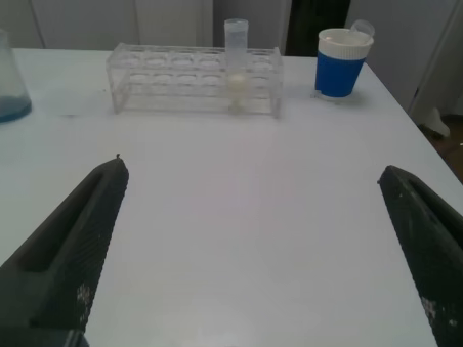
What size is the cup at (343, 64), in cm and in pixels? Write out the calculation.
Real size ≈ 10.1 cm
Edges: (341, 96), (346, 29)
Size in the image = √((346 − 341)² + (96 − 29)²) = 67 px
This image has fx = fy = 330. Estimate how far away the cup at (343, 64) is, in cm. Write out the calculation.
Depth = focal length × real size / size in the image = 330 × 10.1 / 67 = 49.7 cm
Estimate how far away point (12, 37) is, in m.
1.318
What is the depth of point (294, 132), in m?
0.451
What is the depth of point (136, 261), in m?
0.290
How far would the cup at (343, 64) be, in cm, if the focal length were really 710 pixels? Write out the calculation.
Depth = focal length × real size / size in the image = 710 × 10.1 / 67 = 107.0 cm
